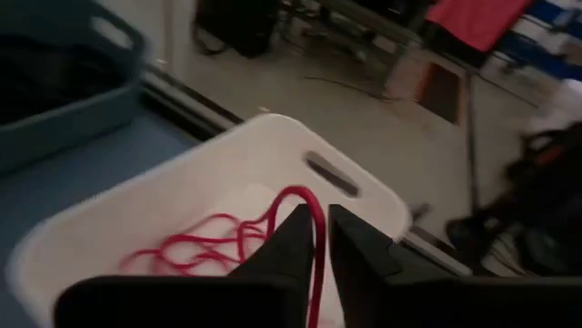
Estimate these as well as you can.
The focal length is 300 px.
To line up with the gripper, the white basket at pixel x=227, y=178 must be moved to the right in this image.
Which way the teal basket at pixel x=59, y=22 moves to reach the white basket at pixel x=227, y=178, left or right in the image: right.
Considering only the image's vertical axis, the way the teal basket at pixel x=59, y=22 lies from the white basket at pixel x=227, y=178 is up.
